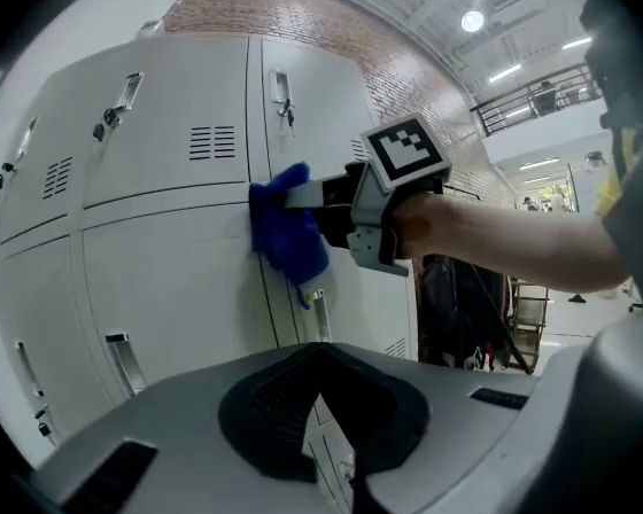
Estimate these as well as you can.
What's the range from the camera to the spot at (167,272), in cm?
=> 17.9 cm
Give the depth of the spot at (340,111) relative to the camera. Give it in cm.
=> 30.9 cm
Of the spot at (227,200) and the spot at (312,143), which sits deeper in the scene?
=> The spot at (312,143)
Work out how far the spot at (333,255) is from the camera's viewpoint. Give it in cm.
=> 28.5 cm
